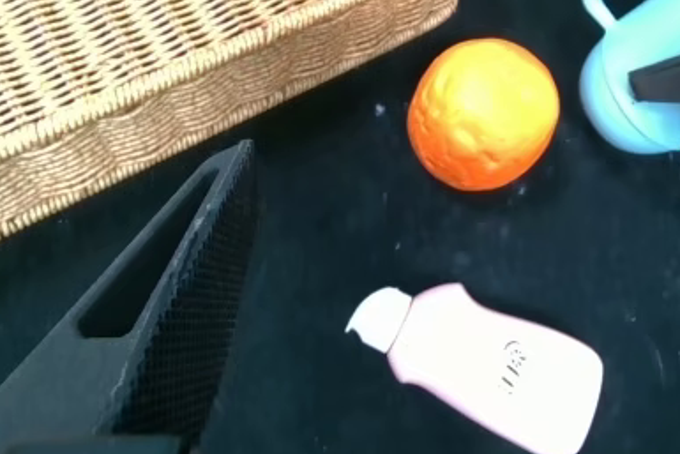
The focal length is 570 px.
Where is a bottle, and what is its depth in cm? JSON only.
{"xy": [504, 368], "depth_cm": 25.2}
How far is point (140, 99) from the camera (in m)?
0.232
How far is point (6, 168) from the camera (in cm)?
22.2
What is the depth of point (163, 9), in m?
0.310
